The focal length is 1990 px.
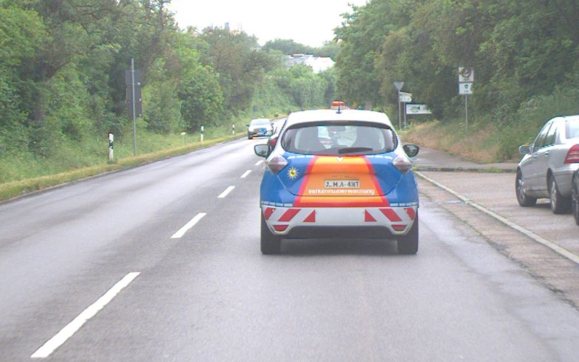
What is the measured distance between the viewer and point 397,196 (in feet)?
66.2

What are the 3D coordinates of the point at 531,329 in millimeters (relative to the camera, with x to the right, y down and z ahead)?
(1749, 1064, 14343)

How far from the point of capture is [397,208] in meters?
20.1

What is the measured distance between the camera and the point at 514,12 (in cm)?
6521

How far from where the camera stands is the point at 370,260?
20.4 metres

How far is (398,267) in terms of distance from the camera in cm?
1977

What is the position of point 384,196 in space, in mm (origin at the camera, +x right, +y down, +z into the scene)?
(963, 154, 20155)

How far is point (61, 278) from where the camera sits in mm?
19362

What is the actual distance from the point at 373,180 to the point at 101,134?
5819cm

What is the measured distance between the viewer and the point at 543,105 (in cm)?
5757

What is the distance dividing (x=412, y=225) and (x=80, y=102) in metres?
54.3

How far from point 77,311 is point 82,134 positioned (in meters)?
60.6

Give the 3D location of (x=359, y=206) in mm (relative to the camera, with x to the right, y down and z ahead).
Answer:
(713, 252, 20106)

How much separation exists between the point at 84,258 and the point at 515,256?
4712 mm

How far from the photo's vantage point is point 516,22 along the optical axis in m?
57.3

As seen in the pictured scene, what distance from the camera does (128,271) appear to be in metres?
19.5
